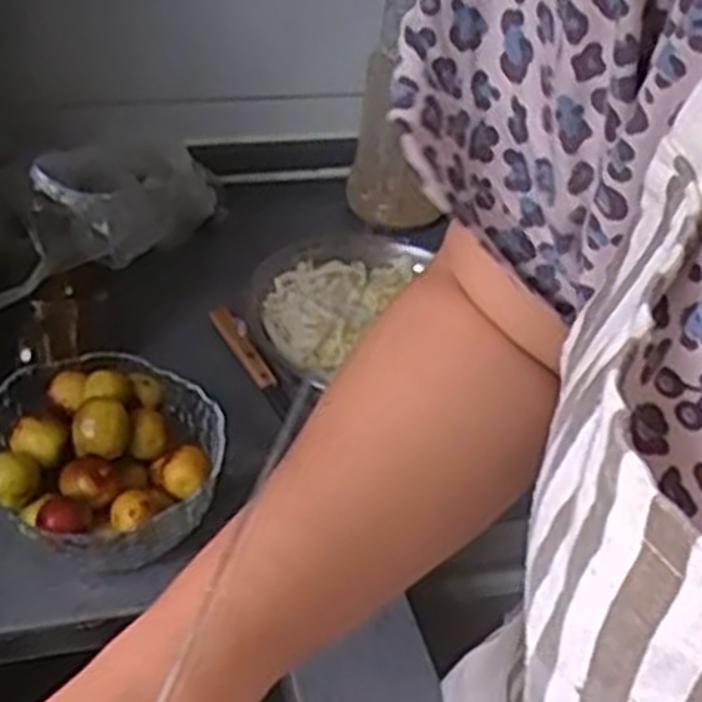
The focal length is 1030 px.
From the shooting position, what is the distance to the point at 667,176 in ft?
0.780

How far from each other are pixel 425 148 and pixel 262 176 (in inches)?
28.82

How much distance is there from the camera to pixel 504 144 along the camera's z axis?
0.329 metres

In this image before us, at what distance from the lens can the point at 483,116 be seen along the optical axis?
1.066 ft

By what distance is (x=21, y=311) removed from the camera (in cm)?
69.9

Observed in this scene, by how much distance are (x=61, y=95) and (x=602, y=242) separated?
84.3cm

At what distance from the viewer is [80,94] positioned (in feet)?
3.469

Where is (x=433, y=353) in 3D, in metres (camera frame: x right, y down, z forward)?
(0.029, 0.001, 0.367)

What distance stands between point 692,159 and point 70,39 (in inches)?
36.04

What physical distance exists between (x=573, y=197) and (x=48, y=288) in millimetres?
494

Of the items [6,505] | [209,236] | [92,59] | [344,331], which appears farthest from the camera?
[92,59]

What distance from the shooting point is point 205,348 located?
88.8cm

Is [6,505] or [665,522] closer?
[665,522]

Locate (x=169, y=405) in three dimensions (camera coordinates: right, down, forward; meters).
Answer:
(-0.126, 0.038, 0.714)

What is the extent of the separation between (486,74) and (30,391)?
45.7 cm

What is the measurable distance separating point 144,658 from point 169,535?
378 millimetres

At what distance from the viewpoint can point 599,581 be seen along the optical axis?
0.650 ft

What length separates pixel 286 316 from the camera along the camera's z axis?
2.608ft

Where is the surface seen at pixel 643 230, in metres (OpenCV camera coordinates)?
(0.070, -0.029, 0.254)

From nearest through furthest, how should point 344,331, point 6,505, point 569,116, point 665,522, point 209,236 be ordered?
point 665,522
point 569,116
point 6,505
point 344,331
point 209,236

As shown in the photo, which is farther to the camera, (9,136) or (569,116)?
(9,136)

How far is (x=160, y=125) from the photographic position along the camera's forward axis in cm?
96.2

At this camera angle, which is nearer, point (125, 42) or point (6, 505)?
point (6, 505)
